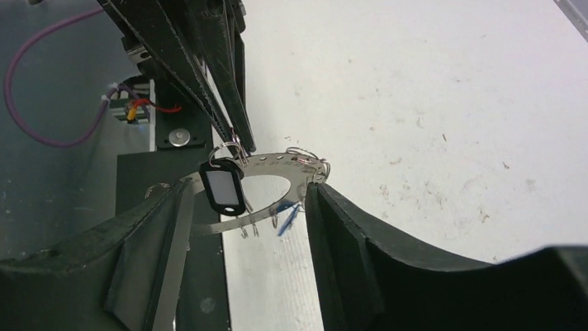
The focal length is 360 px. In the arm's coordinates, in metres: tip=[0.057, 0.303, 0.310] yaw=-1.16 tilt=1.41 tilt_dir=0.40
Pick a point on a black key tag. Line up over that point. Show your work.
Black key tag: at (222, 175)
Where the gripper would land: (246, 295)
Gap right in the image ≈ -0.013 m
Gap up in the image ≈ 0.023 m
Image right, in the arm's axes = (cos(yaw), sin(yaw)) = (cos(-1.16), sin(-1.16)) = (0.399, -0.917)
Image up, in the arm's axes = (-sin(yaw), cos(yaw)) = (0.917, 0.399)
Move = gap right * image right + gap up * image up = -0.013 * (0.399, -0.917) + 0.023 * (0.917, 0.399) = (0.016, 0.021) m
Target = tip + move = (0.057, 0.303) + (0.016, 0.021) = (0.073, 0.324) m
Length of the move = sqrt(0.016^2 + 0.021^2) = 0.026 m
Lined up before the move (within 0.02 m)? 0.026 >= 0.02, so no
